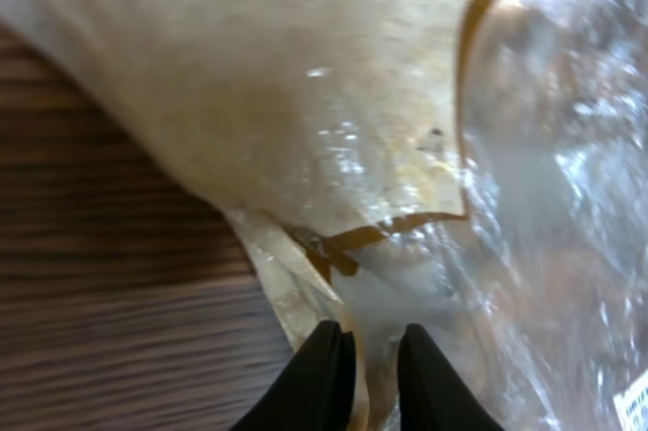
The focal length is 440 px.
Horizontally, the bag @ [476, 148] is offset from the gripper to the right.
Counting only the direction the gripper points, the bag @ [476, 148] is ahead of the jaw tips by 1.5 inches.
The gripper's vertical error to the bag @ [476, 148], expressed in its own frame, is 1.2 inches up.
